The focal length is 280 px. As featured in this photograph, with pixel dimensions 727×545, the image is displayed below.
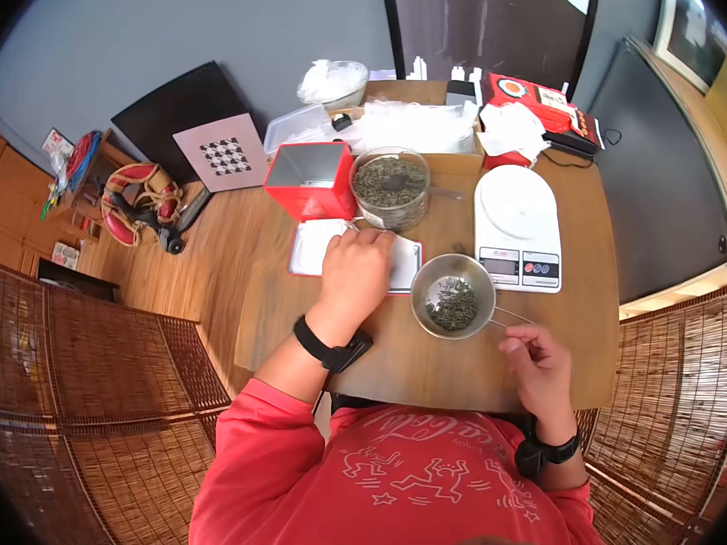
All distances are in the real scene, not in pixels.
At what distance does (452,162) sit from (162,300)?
1.714 m

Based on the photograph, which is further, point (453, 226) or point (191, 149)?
point (191, 149)

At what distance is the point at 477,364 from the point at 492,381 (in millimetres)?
37

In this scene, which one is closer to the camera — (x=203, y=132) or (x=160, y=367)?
(x=160, y=367)

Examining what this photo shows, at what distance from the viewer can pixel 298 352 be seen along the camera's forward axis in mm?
321

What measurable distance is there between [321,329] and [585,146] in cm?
61.4

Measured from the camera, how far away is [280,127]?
1.708ft

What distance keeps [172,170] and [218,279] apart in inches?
34.36

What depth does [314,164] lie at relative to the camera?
1.621ft

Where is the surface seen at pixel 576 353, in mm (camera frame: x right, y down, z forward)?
(337, 131, 335)

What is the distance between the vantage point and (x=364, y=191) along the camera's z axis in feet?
1.347

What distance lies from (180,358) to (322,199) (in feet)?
3.421

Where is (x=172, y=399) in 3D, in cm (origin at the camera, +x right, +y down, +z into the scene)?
(-72.2, 48.1, 79.3)

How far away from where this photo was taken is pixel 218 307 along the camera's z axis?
1314 millimetres

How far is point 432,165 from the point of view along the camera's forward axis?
1.463 feet

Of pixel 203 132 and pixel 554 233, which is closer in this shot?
pixel 554 233

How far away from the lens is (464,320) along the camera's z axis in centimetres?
38.4

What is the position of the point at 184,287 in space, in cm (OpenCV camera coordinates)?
(-103.6, 9.0, 137.4)

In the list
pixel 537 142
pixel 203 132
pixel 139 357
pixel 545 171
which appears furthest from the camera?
pixel 203 132

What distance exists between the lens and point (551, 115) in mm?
367

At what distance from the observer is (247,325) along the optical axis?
47.0cm

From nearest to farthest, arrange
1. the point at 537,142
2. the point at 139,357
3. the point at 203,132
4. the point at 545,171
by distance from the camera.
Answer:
the point at 537,142 < the point at 545,171 < the point at 139,357 < the point at 203,132

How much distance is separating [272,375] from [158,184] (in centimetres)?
183.1
